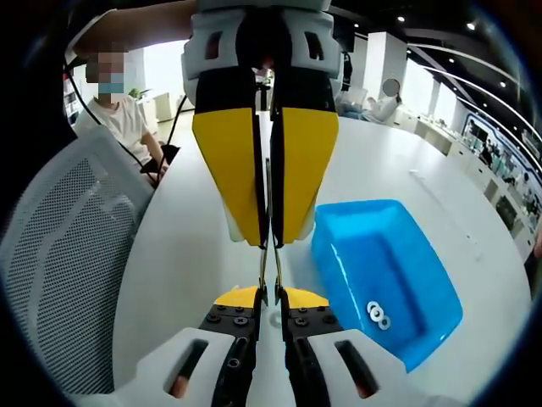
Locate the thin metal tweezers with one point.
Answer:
(262, 269)

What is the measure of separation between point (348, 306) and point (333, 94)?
135mm

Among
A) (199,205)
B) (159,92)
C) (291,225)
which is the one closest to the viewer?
(291,225)

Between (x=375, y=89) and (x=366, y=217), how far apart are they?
412.9cm

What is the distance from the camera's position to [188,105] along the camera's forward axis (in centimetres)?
343.1

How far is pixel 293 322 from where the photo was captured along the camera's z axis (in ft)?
0.226

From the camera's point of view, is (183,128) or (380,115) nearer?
(380,115)

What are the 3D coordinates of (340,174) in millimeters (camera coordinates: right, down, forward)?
(127, -62, 315)

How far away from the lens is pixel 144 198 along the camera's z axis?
9.35 inches

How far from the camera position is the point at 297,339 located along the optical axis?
56 millimetres

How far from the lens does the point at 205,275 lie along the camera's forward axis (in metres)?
0.162

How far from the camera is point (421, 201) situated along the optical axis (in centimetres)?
27.3

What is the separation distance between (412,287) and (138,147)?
97.7 centimetres

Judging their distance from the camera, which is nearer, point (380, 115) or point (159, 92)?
point (380, 115)

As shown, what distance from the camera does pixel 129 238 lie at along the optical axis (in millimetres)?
193

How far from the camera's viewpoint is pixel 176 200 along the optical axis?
24.2 cm

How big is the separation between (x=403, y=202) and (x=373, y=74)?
13.657 ft

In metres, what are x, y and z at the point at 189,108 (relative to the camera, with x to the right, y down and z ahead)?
(-2.023, -2.393, 3.495)
